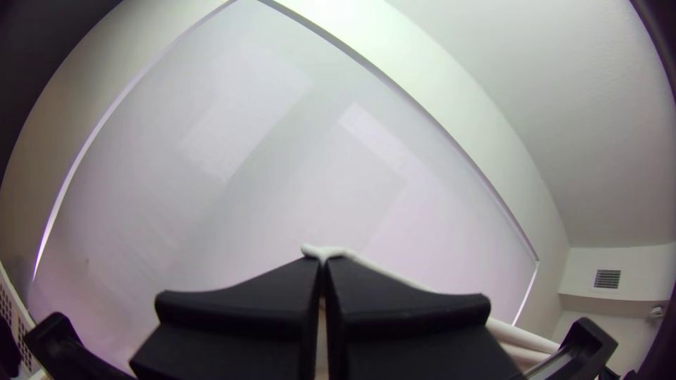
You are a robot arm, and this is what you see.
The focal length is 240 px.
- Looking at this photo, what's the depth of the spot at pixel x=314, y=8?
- I'd estimate 28.8 inches.
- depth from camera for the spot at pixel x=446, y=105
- The camera is 29.9 inches from the spot at pixel x=446, y=105.
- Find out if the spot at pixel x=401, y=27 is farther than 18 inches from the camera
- Yes
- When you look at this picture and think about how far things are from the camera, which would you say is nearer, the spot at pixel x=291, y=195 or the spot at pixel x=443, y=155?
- The spot at pixel x=291, y=195 is nearer.
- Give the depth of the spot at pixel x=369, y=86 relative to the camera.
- Close to 28.6 inches.
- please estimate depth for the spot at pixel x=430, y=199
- It's about 27.9 inches away.
